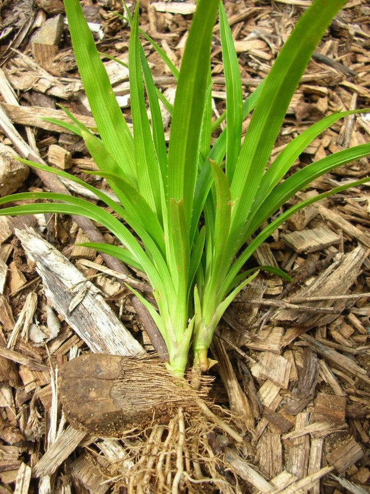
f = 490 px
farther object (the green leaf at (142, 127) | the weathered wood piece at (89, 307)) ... weathered wood piece
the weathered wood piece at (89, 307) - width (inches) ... 1.2
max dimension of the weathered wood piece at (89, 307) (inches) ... 4.5
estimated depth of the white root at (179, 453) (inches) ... 10.6
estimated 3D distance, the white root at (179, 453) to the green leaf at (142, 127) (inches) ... 7.4
